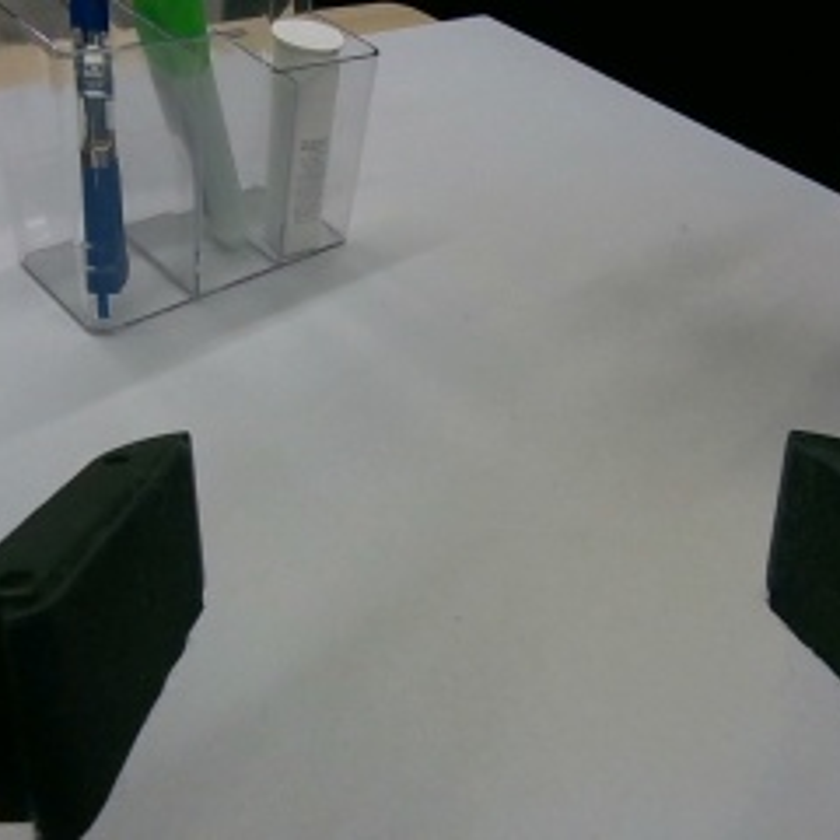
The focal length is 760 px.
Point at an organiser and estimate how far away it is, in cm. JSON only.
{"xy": [183, 134], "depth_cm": 24.4}
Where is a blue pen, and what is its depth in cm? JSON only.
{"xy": [103, 246], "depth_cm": 25.0}
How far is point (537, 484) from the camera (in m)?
0.266
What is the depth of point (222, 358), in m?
0.278
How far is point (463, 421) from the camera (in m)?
0.281
